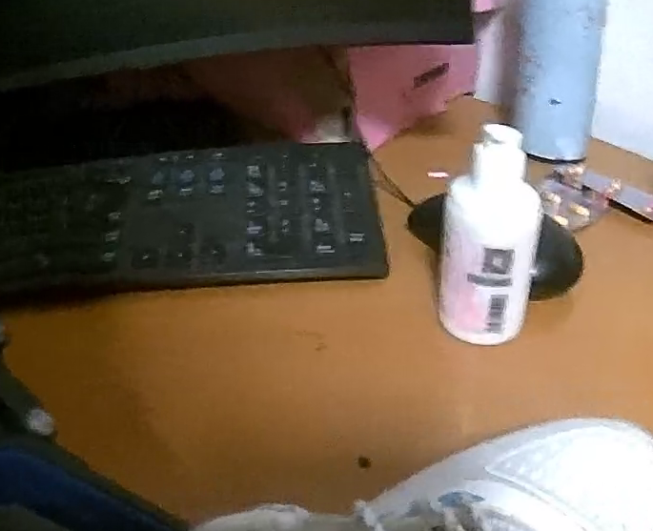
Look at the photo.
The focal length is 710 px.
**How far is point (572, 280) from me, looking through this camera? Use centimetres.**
About 38.5 centimetres

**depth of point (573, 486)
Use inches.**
About 8.4 inches

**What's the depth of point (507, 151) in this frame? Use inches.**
About 12.3 inches

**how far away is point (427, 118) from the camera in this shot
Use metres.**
About 0.606 metres

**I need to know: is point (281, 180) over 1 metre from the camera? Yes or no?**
No

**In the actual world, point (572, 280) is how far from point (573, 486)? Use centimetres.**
About 19.3 centimetres

